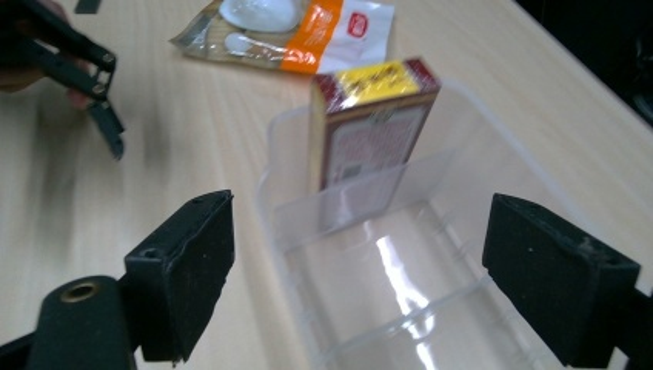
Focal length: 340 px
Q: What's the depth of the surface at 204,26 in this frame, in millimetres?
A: 339 mm
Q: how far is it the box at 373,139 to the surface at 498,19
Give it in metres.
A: 0.365 m
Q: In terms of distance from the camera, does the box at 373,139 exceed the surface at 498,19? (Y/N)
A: N
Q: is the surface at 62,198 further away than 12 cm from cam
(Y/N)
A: Y
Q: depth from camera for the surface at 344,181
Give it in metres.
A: 0.201 m
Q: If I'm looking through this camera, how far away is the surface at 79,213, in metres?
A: 0.245 m
